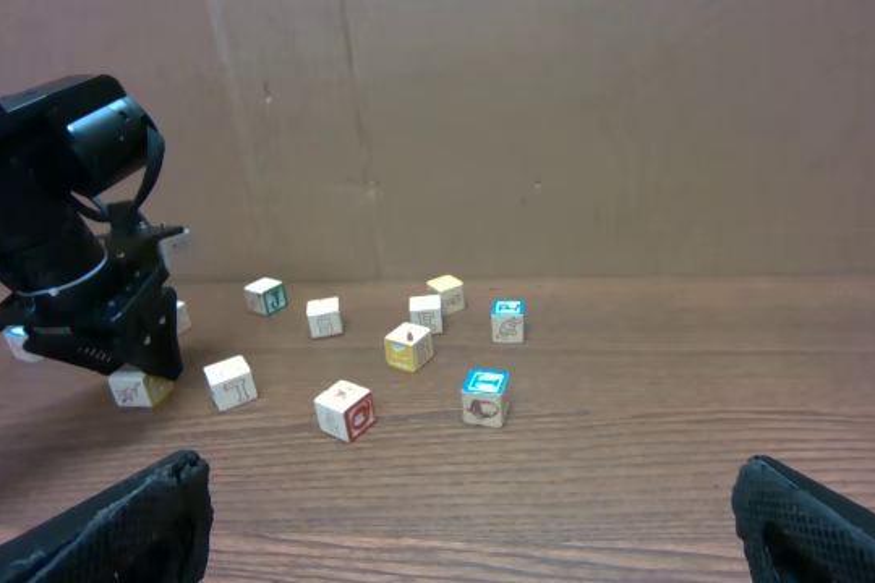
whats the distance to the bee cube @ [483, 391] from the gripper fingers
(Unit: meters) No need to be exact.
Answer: Approximately 0.29 meters
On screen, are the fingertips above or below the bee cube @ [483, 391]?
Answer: Below
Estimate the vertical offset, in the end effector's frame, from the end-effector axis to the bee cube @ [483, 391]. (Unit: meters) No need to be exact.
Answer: 0.16 meters down
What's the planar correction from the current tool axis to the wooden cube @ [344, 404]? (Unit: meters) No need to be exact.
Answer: 0.10 meters to the left, 0.16 meters down
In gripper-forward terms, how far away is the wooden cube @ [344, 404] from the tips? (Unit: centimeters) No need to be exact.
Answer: Approximately 24 centimeters
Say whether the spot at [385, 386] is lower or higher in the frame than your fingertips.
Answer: Higher
